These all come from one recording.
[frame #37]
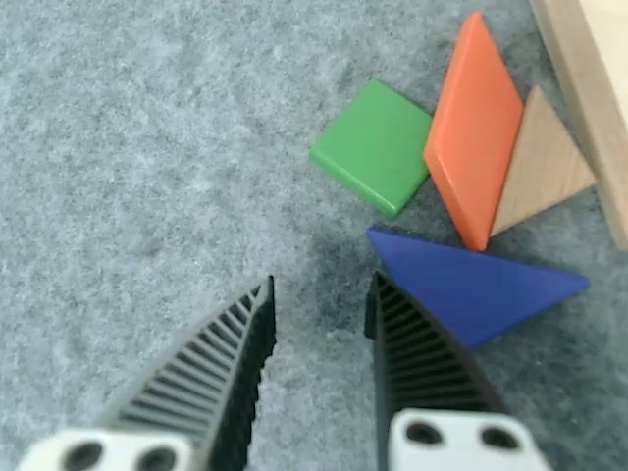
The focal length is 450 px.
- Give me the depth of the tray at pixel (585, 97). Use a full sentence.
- The photo places the tray at pixel (585, 97) at a depth of 126 mm.
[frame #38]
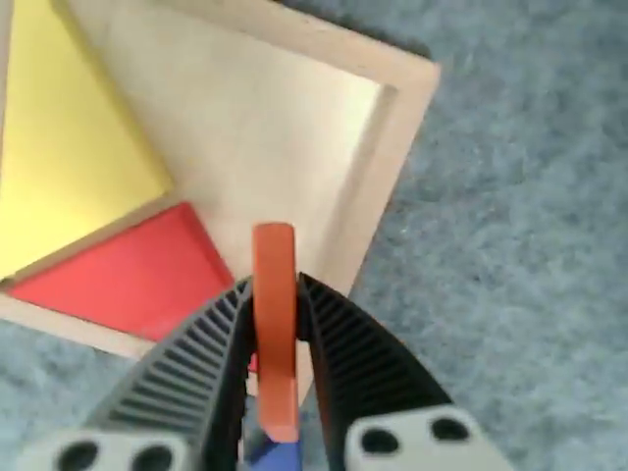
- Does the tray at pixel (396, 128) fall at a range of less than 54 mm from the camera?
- no
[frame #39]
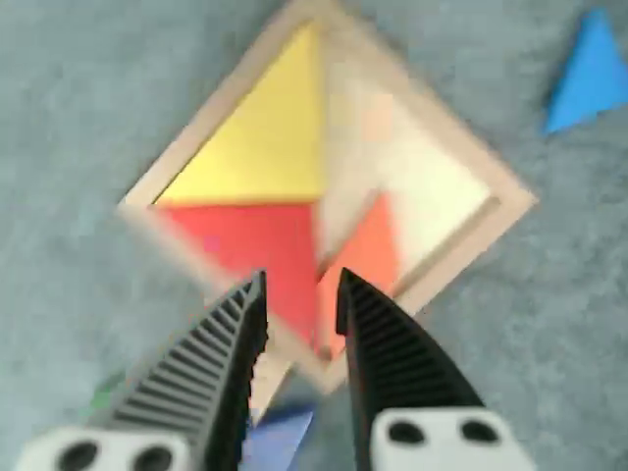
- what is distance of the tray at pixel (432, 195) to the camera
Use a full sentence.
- The z-distance from the camera to the tray at pixel (432, 195) is 177 mm.
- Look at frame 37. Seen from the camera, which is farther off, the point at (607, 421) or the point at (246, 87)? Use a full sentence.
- Of the two, the point at (607, 421) and the point at (246, 87), the farther is the point at (246, 87).
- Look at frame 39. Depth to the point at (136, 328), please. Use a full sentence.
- Measured from the camera, the point at (136, 328) is 197 mm away.
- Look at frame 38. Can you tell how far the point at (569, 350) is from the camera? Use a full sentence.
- From where the picture was taken, the point at (569, 350) is about 151 mm away.
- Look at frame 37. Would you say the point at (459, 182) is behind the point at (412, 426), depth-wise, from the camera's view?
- yes
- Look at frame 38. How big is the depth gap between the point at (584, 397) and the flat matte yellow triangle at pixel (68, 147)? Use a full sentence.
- The point at (584, 397) is farther from the camera than the flat matte yellow triangle at pixel (68, 147) by 34 mm.
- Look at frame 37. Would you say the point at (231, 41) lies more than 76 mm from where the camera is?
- yes
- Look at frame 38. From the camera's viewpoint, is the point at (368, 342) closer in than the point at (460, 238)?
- yes
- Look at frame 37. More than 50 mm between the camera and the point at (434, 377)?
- yes
